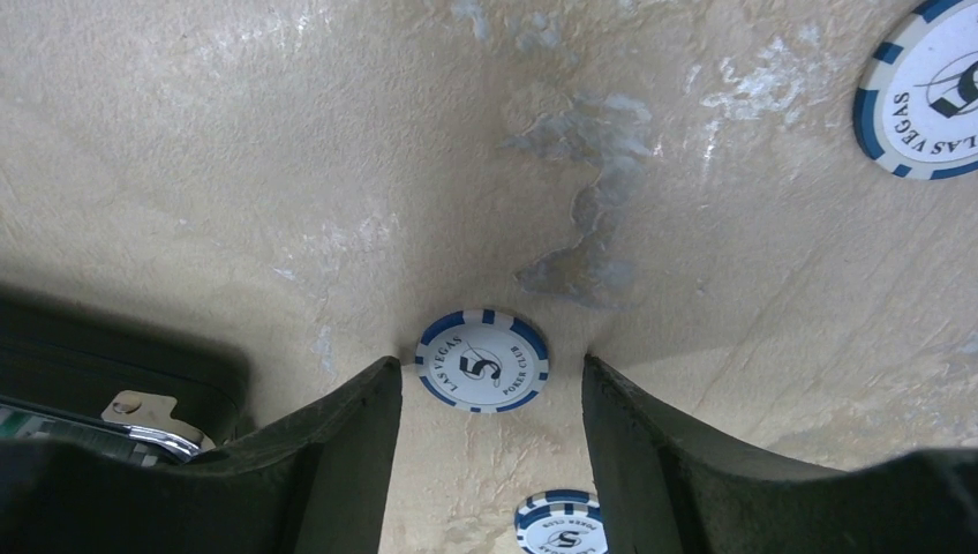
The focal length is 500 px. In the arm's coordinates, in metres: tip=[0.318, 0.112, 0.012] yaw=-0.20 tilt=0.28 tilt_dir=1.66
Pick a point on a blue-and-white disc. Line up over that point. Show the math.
Blue-and-white disc: pixel (480, 354)
Spot straight below the gripper: (492, 371)
Offset right in the image ≈ -0.003 m
Offset up in the image ≈ 0.005 m
Image right, in the arm's axes = (cos(yaw), sin(yaw)) = (cos(-0.20), sin(-0.20)) = (0.980, -0.199)
Image up, in the arm's axes = (-sin(yaw), cos(yaw)) = (0.199, 0.980)
Move = offset right × image right + offset up × image up = -0.003 × (0.980, -0.199) + 0.005 × (0.199, 0.980) = (-0.002, 0.005) m
Target = tip + move = (0.318, 0.112) + (-0.002, 0.005) = (0.316, 0.117) m
Length of the move = √((-0.002)² + 0.005²) = 0.005 m
Lined up before moving (within 0.02 m)? 0.005 < 0.02, so yes
